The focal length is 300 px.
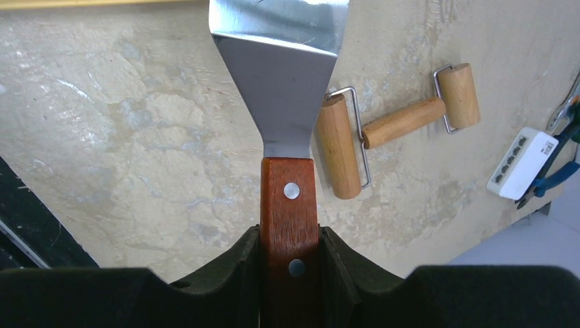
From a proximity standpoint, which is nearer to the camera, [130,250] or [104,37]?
[104,37]

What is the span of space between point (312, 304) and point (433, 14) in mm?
287

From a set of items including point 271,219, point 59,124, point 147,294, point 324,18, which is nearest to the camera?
point 147,294

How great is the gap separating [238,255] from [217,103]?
17.0cm

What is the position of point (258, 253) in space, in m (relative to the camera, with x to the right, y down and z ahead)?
(-0.013, 0.030, 0.106)

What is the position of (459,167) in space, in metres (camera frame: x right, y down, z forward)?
(0.222, 0.000, 0.399)

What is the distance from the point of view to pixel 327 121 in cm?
25.4

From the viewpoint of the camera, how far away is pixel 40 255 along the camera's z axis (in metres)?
0.25

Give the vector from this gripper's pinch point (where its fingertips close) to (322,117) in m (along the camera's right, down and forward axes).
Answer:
(0.025, -0.069, 0.105)

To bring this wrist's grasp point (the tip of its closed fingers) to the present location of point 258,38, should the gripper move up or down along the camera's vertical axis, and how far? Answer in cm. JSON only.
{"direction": "up", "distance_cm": 9.4}

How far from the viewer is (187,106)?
0.23 m

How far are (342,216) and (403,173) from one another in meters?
0.09

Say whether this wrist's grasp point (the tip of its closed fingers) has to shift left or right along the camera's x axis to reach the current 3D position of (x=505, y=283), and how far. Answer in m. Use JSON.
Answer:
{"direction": "right", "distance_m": 0.025}

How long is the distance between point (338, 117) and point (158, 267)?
8.62 inches

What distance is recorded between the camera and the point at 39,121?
0.20 m

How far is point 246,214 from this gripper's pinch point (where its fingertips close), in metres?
0.15

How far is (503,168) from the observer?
430 millimetres

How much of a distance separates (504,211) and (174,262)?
52.8 cm

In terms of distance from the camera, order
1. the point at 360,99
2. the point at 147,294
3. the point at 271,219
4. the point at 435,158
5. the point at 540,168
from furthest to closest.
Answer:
the point at 540,168 → the point at 435,158 → the point at 360,99 → the point at 271,219 → the point at 147,294

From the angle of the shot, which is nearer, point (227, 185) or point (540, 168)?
point (227, 185)

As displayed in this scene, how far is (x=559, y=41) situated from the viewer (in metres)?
0.37

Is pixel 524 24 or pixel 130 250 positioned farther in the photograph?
pixel 524 24

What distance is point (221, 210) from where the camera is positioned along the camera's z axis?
0.28 metres

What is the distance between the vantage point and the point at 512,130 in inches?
16.23

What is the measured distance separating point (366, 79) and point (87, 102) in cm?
22.8

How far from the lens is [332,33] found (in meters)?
0.17

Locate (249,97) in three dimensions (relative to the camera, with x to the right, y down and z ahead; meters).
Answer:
(-0.022, -0.034, 0.142)
